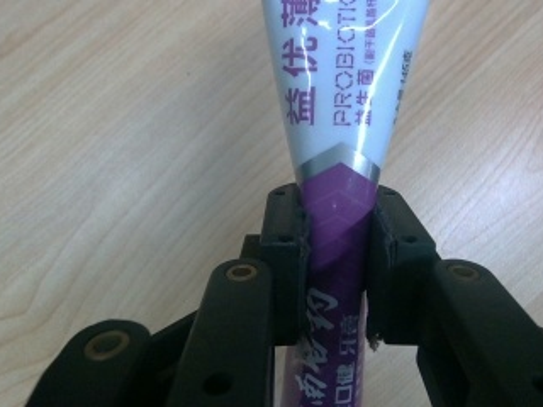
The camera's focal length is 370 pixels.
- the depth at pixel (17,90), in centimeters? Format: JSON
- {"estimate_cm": 19.3}
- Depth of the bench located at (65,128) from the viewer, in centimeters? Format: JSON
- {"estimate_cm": 19.0}
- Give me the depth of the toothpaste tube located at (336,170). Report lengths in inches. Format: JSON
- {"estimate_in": 3.4}
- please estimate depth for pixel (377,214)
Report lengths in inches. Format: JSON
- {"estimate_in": 3.5}
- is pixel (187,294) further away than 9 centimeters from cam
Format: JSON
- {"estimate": true}
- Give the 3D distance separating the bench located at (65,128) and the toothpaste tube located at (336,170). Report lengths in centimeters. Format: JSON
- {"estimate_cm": 16.0}
